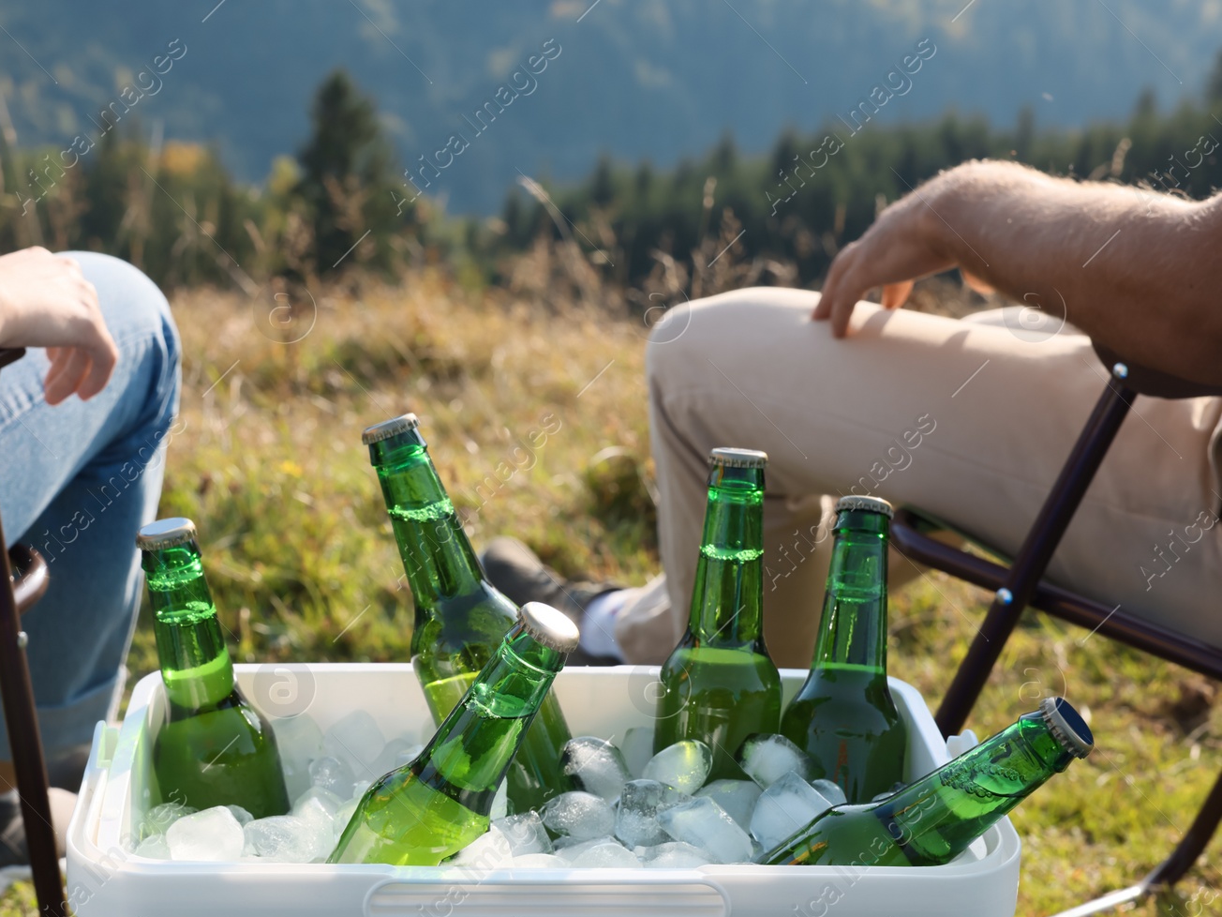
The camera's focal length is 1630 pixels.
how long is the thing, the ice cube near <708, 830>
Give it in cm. 4.3cm.
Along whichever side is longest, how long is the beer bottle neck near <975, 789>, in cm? 9.2cm.
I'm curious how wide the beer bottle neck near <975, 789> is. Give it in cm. 3.1cm.
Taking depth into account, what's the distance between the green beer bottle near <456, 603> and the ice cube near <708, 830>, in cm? 17.2cm.
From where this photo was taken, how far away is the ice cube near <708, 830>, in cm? 73.9cm.
